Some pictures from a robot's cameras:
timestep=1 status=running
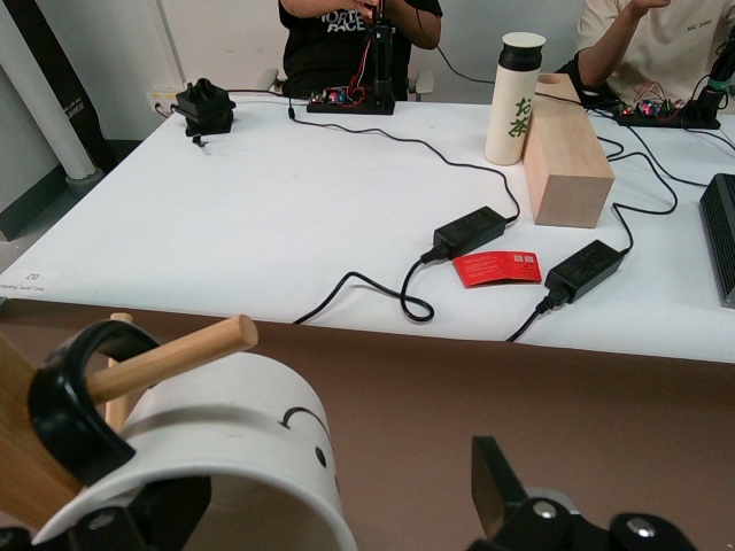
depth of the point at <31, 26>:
70.4in
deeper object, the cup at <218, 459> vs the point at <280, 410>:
the point at <280, 410>
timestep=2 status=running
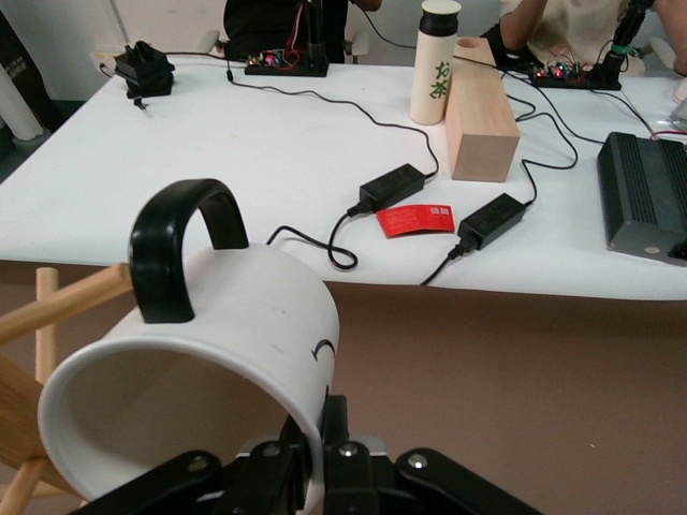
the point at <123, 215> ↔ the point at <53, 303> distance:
23.1in
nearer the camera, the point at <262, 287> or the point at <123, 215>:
the point at <262, 287>
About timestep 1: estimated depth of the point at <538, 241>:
26.5in
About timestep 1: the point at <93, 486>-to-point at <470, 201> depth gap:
24.9in
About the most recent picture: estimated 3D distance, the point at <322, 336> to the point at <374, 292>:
15.8in
